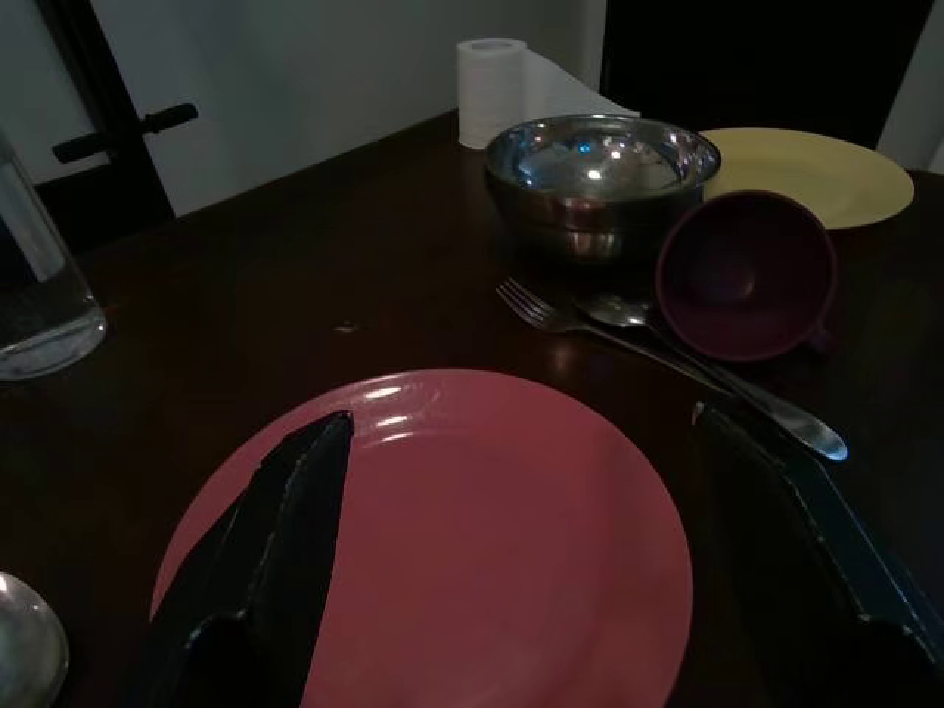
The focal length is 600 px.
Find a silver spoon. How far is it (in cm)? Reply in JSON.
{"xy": [611, 310], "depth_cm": 38.9}
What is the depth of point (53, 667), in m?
0.22
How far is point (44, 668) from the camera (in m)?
0.22
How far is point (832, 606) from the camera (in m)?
0.07
